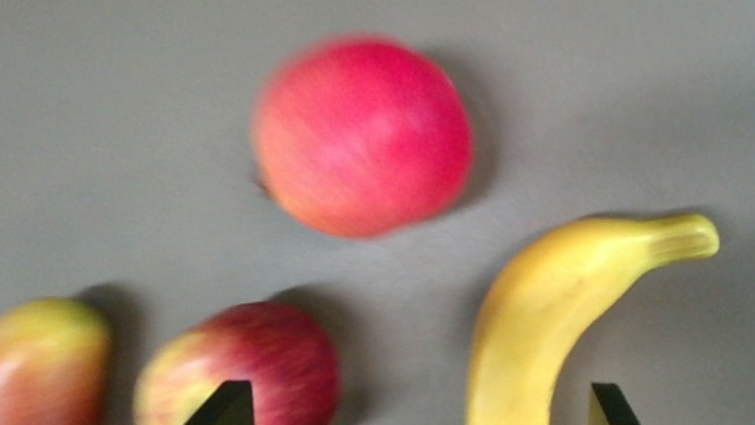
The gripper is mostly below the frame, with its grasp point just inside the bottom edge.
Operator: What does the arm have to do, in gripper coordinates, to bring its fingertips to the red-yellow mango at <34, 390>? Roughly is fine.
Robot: Left: 17 centimetres / down: 3 centimetres / forward: 8 centimetres.
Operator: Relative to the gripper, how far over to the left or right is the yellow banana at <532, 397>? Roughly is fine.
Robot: Right: 4 centimetres.
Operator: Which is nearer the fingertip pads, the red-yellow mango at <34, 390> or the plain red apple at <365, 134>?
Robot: The plain red apple.
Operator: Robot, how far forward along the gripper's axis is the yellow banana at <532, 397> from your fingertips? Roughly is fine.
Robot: Approx. 4 centimetres.
